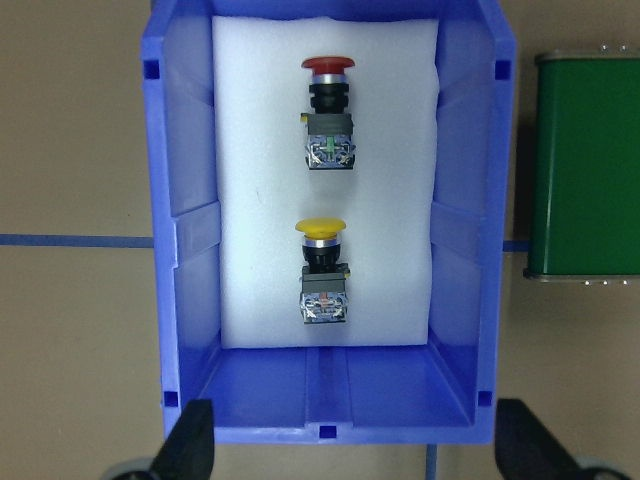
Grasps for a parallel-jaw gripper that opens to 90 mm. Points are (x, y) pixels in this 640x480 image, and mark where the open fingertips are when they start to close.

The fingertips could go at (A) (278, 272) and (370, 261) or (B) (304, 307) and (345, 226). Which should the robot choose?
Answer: A

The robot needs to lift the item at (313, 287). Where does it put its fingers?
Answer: [[289, 268], [361, 264]]

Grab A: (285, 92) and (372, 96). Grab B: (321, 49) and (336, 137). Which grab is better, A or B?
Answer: A

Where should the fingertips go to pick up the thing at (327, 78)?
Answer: [[288, 118], [365, 117]]

